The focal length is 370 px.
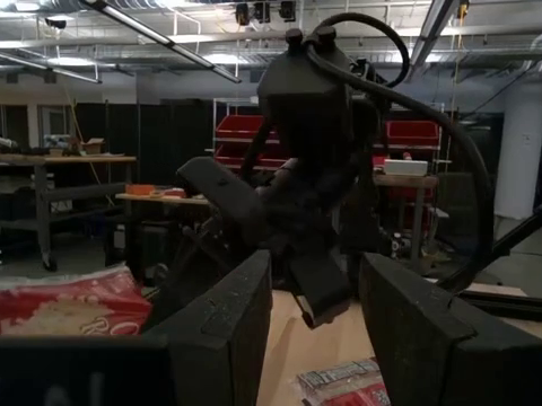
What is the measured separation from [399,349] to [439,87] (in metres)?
5.310

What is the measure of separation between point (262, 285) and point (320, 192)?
19.4 cm

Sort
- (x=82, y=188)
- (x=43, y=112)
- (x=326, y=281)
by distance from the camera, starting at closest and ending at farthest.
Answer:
(x=326, y=281) → (x=82, y=188) → (x=43, y=112)

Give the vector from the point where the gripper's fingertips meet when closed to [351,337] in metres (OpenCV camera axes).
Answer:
(0.113, 0.195, 0.464)

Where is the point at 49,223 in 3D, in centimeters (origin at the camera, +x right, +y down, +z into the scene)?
(-203.9, 19.3, 343.9)

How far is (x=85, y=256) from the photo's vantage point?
3.744m

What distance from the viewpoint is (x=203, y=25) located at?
4.559 meters

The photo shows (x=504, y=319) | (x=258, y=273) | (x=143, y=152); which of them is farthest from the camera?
(x=143, y=152)

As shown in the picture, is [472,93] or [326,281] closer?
[326,281]

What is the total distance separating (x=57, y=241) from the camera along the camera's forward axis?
4.208 m

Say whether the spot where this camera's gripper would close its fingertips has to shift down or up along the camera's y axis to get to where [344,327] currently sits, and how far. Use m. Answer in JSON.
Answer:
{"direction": "down", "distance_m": 0.190}

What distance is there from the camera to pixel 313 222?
0.870ft

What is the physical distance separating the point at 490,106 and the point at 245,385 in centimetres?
546.0

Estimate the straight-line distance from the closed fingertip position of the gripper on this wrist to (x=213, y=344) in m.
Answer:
0.057

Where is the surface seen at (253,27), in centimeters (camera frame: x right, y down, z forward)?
(-20.8, -213.1, 444.9)

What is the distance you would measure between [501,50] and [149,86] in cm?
454.2

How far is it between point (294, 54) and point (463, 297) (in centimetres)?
63.6

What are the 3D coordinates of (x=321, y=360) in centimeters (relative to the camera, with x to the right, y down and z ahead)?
(7.1, 22.1, 50.5)

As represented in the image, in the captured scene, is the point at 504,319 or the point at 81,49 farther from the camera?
the point at 81,49

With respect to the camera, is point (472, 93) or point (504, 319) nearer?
point (504, 319)

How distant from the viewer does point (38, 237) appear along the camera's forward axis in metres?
3.383

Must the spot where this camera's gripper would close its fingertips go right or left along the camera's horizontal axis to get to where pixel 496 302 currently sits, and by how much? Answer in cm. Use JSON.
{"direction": "right", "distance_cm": 41.0}

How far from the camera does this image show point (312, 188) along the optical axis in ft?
0.900

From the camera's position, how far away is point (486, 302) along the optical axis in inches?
26.13

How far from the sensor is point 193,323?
6.4cm

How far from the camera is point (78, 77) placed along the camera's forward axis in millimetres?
5130

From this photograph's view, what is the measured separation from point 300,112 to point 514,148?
5269 mm
